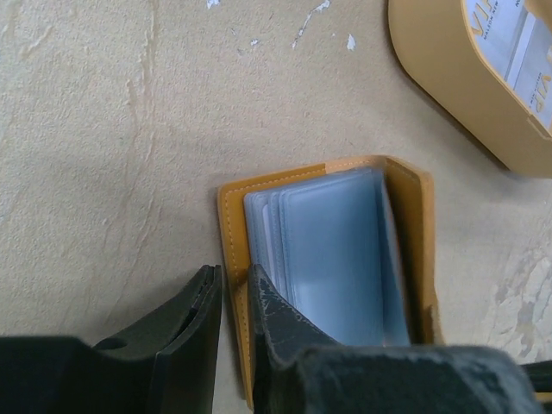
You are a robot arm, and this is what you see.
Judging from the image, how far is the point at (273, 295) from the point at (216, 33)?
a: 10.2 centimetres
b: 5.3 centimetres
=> a
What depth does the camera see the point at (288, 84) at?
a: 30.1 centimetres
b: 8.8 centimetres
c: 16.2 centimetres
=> c
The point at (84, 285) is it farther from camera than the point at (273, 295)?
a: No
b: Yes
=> b
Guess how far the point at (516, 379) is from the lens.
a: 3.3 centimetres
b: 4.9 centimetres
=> a
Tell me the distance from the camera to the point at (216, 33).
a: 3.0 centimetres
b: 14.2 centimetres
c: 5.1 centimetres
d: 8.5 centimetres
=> b
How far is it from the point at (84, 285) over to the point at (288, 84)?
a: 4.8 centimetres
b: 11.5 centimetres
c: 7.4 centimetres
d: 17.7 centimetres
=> b
